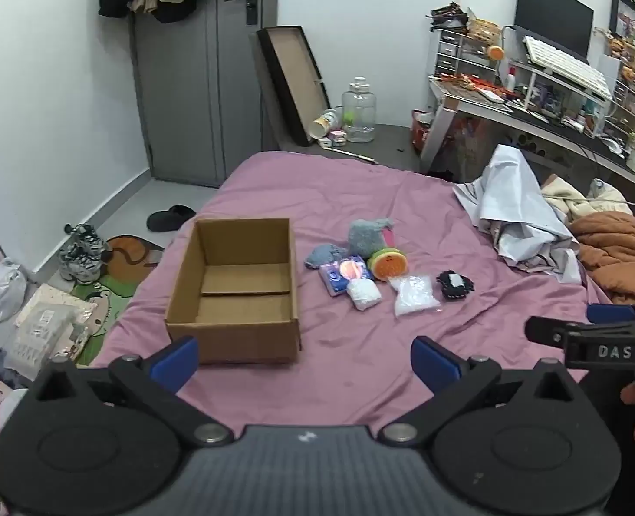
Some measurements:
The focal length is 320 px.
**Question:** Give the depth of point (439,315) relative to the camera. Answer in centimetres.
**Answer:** 46.5

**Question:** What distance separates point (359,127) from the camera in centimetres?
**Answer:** 105.1

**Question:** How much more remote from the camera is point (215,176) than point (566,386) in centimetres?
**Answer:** 152.1

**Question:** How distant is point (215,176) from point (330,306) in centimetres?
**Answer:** 132.6

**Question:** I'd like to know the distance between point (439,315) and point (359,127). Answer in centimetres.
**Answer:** 79.5

